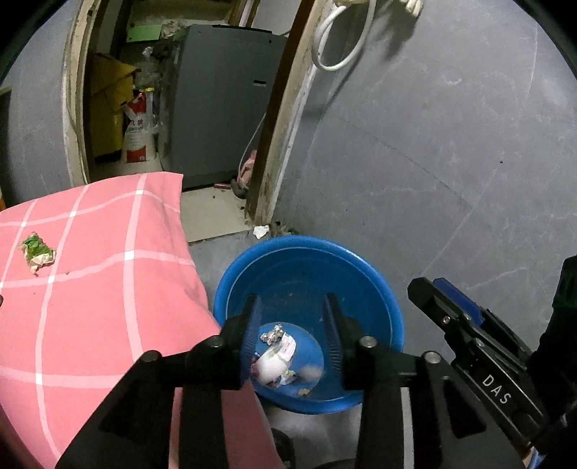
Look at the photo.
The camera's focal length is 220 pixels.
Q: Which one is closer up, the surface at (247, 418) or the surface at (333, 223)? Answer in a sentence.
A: For the surface at (247, 418) versus the surface at (333, 223), closer to the camera is the surface at (247, 418).
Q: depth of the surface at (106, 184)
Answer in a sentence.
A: In camera coordinates, the surface at (106, 184) has a depth of 8.9 in.
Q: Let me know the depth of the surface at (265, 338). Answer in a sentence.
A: In this image, the depth of the surface at (265, 338) is roughly 18.7 in.
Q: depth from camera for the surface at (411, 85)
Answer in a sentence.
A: The photo places the surface at (411, 85) at a depth of 16.5 in.
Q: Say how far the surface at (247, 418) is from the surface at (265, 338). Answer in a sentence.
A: Measured in 3D, the distance from the surface at (247, 418) to the surface at (265, 338) is 14.5 in.
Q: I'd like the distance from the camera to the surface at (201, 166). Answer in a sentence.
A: The range from the camera to the surface at (201, 166) is 39.8 in.
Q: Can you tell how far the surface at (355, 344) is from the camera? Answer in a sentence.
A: The range from the camera to the surface at (355, 344) is 3.0 in.
